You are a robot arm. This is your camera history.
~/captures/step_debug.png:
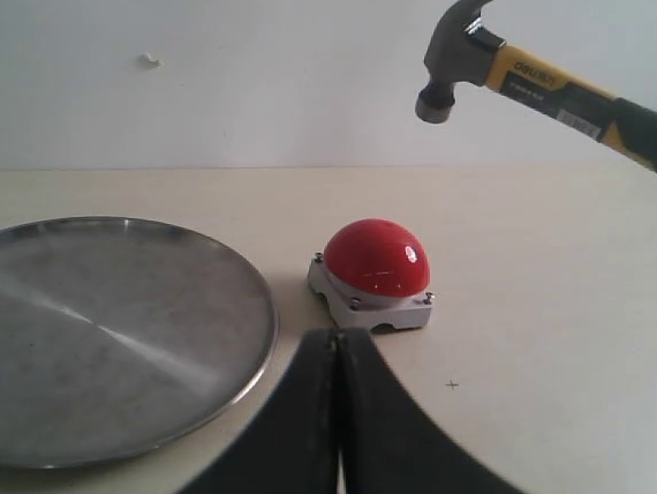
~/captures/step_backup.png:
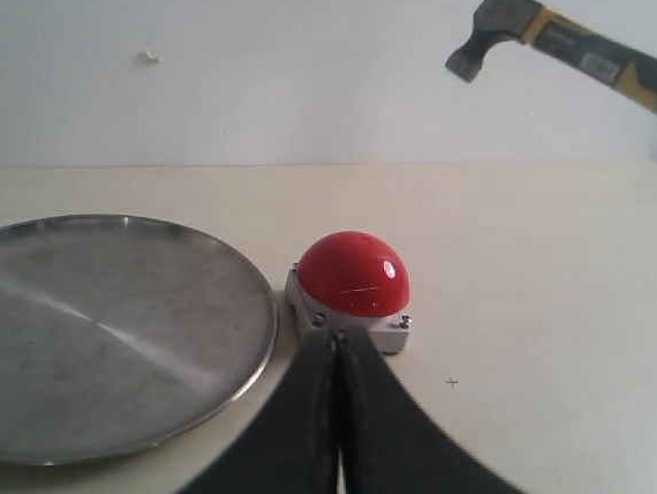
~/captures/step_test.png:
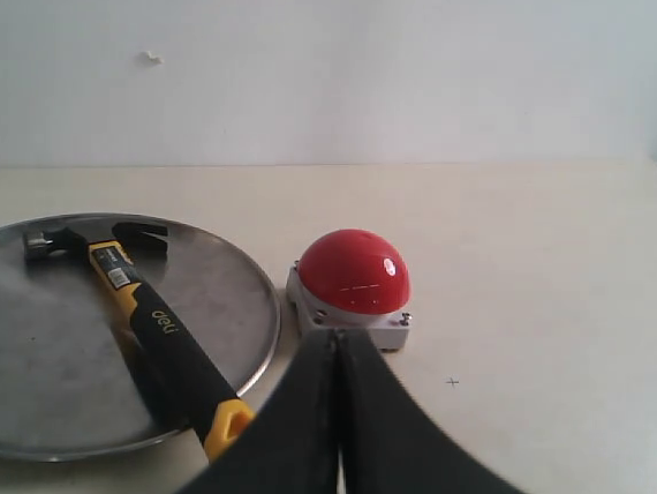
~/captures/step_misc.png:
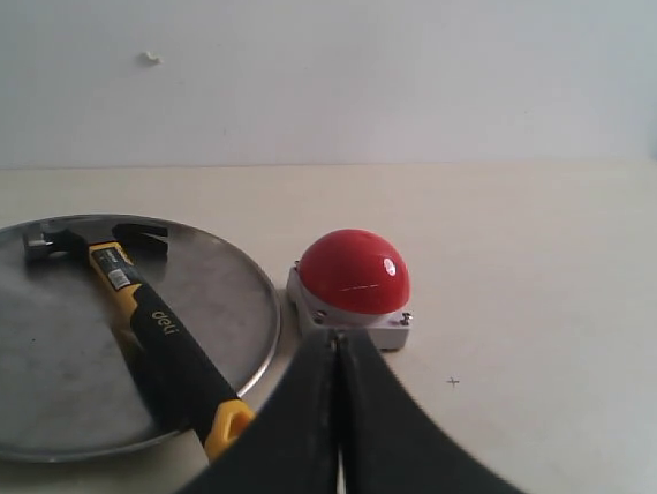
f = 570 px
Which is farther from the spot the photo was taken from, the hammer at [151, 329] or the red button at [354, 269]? red button
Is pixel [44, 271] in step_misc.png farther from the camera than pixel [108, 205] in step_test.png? no
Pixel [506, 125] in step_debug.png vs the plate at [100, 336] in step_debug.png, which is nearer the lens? plate at [100, 336] in step_debug.png
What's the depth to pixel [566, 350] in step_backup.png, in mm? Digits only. 497
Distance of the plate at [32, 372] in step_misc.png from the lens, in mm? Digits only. 369
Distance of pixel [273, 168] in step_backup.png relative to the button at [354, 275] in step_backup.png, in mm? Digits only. 317
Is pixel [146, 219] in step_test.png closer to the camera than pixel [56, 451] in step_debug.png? no
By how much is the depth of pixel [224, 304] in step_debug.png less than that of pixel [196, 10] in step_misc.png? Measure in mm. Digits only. 115
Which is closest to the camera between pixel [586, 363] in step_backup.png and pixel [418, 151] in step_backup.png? pixel [586, 363] in step_backup.png
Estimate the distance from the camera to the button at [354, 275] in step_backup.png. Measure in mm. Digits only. 439
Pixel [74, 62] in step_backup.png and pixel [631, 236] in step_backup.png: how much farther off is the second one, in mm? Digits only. 173
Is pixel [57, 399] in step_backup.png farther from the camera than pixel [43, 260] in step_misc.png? no
